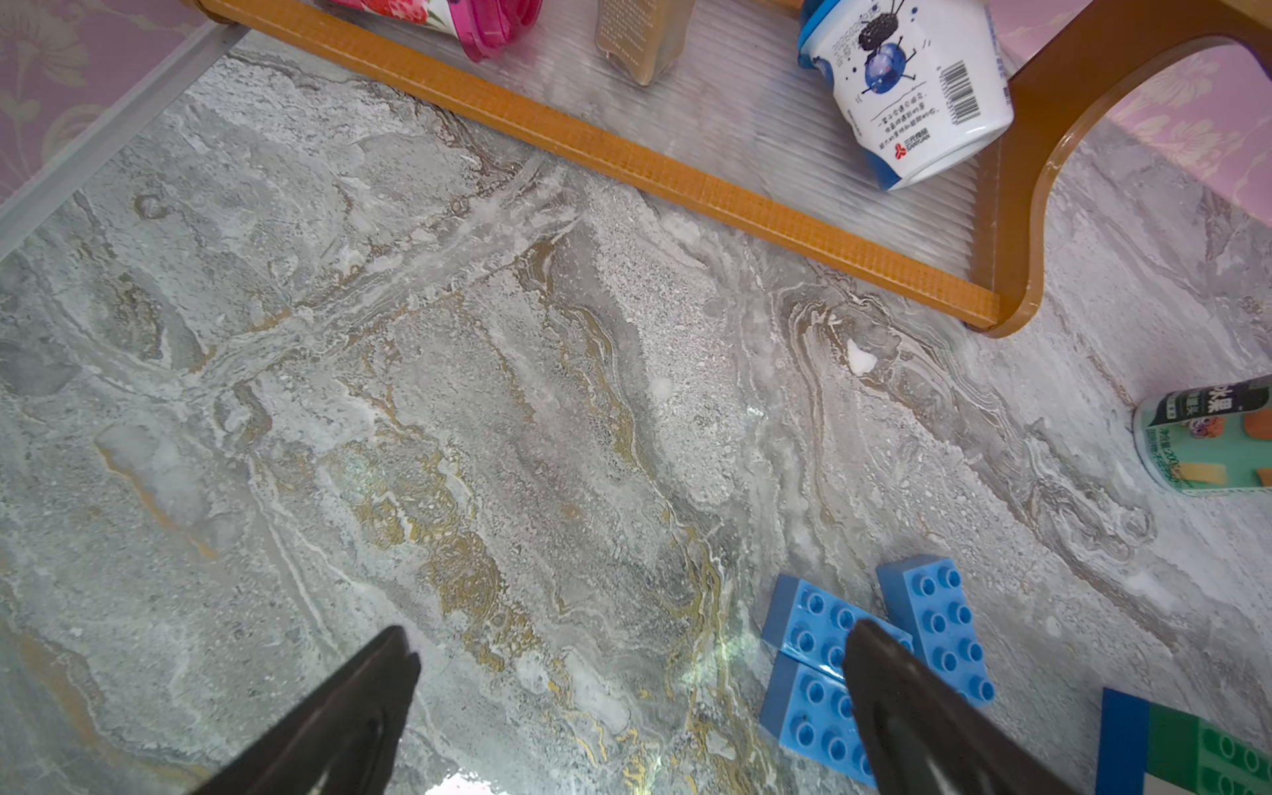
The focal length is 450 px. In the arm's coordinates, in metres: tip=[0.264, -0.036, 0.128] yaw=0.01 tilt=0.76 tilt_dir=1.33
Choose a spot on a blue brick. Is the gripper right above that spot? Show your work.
Blue brick: at (810, 622)
Going straight down, the gripper lands at: (572, 575)
Gap right in the picture: about 0.108 m
Gap up in the picture: about -0.020 m
Picture right, in the arm's axes = (cos(yaw), sin(yaw)) = (cos(0.01), sin(0.01)) = (1.000, 0.010)
Picture up, in the arm's axes = (-sin(yaw), cos(yaw)) = (-0.010, 1.000)
Move = gap right * picture right + gap up * picture up = 0.108 * (1.000, 0.010) + (-0.020) * (-0.010, 1.000) = (0.108, -0.019) m
New position = tip + move = (0.264, -0.036) + (0.108, -0.019) = (0.372, -0.055) m
Distance to move = sqrt(0.108^2 + (-0.019)^2) = 0.110 m
Lined up (within 0.02 m)? 0.110 >= 0.02, so no
